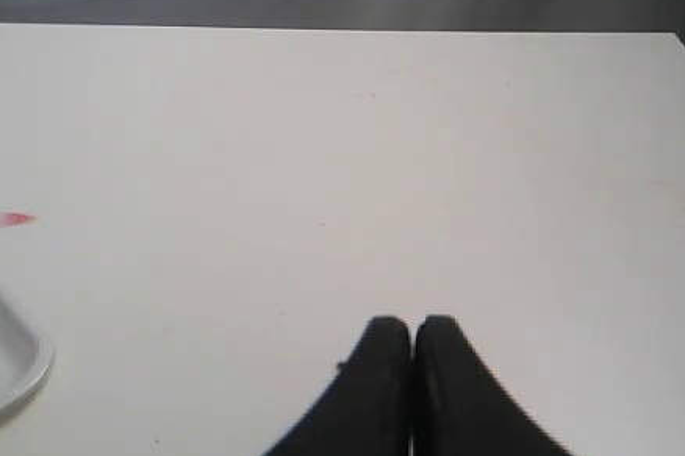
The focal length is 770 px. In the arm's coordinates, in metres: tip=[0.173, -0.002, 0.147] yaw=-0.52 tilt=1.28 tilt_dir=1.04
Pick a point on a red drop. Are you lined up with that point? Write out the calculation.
Red drop: pixel (10, 219)
Where the gripper would land if it went straight down: below the image
Gap right in the image ~ -0.228 m
Gap up in the image ~ 0.295 m
Image right, in the arm's axes = (cos(yaw), sin(yaw)) = (cos(-0.52), sin(-0.52)) = (0.868, -0.497)
Image up, in the arm's axes = (-sin(yaw), cos(yaw)) = (0.497, 0.868)
Move = gap right * image right + gap up * image up = -0.228 * (0.868, -0.497) + 0.295 * (0.497, 0.868) = (-0.051, 0.369) m
Target = tip + move = (0.173, -0.002) + (-0.051, 0.369) = (0.122, 0.367) m
Distance to move = sqrt((-0.051)**2 + 0.369**2) = 0.373 m
Lined up (within 0.02 m)? 0.373 >= 0.02, so no
